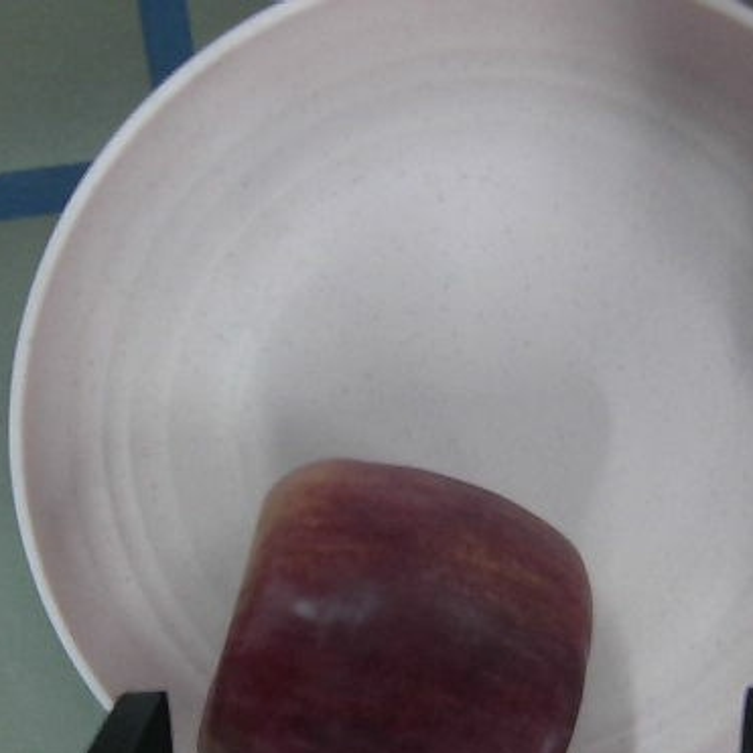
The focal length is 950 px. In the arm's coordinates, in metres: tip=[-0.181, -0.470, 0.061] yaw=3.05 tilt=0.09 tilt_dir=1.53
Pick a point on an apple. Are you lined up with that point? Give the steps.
Apple: pixel (394, 701)
Where the gripper would land: (454, 713)
Gap right in the image ≈ -0.010 m
Gap up in the image ≈ 0.007 m
Image right, in the arm's axes = (cos(yaw), sin(yaw)) = (cos(3.05), sin(3.05)) = (-0.996, 0.091)
Image up, in the arm's axes = (-sin(yaw), cos(yaw)) = (-0.091, -0.996)
Move = gap right * image right + gap up * image up = -0.010 * (-0.996, 0.091) + 0.007 * (-0.091, -0.996) = (0.009, -0.008) m
Target = tip + move = (-0.181, -0.470) + (0.009, -0.008) = (-0.172, -0.478) m
Distance to move = sqrt(0.009^2 + (-0.008)^2) = 0.012 m
Lined up (within 0.02 m)? 0.012 < 0.02, so yes
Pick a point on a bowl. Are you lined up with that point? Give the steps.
Bowl: pixel (601, 262)
Where the gripper would land: (454, 713)
Gap right in the image ≈ 0.035 m
Gap up in the image ≈ 0.068 m
Image right, in the arm's axes = (cos(yaw), sin(yaw)) = (cos(3.05), sin(3.05)) = (-0.996, 0.091)
Image up, in the arm's axes = (-sin(yaw), cos(yaw)) = (-0.091, -0.996)
Move = gap right * image right + gap up * image up = 0.035 * (-0.996, 0.091) + 0.068 * (-0.091, -0.996) = (-0.041, -0.065) m
Target = tip + move = (-0.181, -0.470) + (-0.041, -0.065) = (-0.222, -0.535) m
Distance to move = sqrt((-0.041)^2 + (-0.065)^2) = 0.077 m
Lined up (within 0.02 m)? 0.077 >= 0.02, so no
